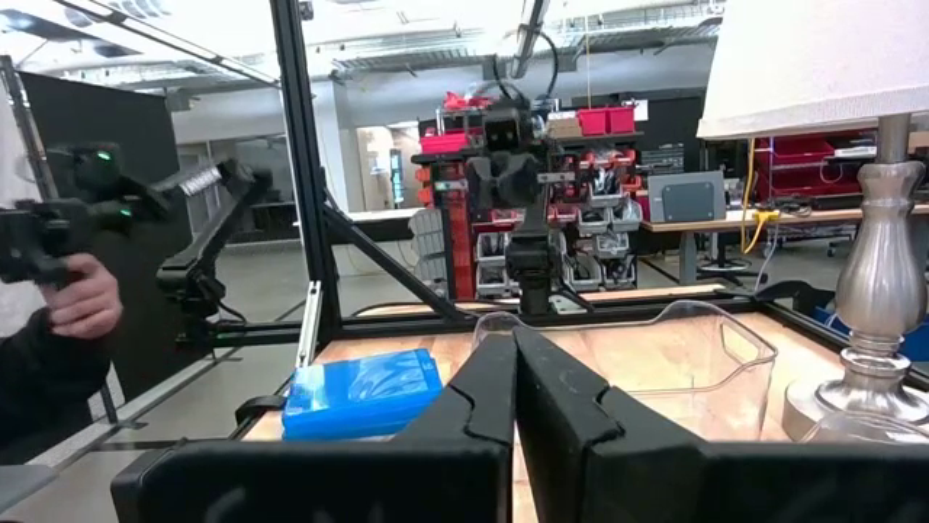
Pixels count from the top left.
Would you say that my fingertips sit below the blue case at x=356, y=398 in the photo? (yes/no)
No.
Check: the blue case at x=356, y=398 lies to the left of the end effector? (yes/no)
yes
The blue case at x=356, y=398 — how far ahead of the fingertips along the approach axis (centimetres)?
About 32.3cm, forward only.
